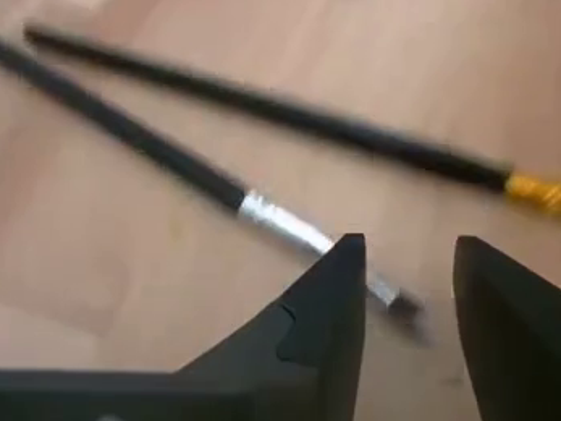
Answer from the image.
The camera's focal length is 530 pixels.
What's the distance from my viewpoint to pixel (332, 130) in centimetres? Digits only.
13.6
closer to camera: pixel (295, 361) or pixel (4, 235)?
pixel (295, 361)
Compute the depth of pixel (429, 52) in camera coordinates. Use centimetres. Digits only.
14.7
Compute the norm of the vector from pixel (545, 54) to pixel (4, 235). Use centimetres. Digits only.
15.1
